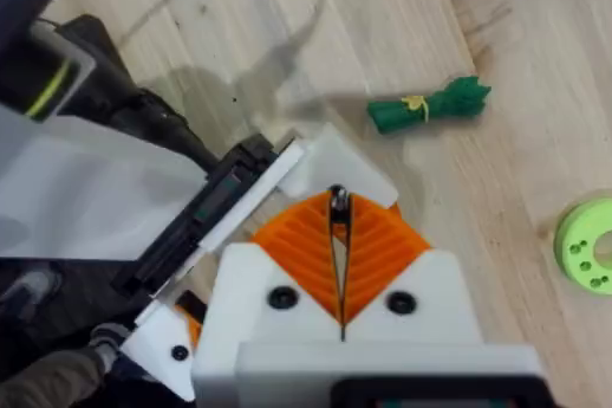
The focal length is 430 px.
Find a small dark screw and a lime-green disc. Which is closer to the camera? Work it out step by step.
Small dark screw: at (282, 296), depth: about 13.0 cm
Lime-green disc: at (611, 272), depth: about 38.9 cm
Depths: 13.0 < 38.9
Closer: small dark screw
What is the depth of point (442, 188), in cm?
40.2
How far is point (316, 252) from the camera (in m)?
0.149
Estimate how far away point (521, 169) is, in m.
0.396
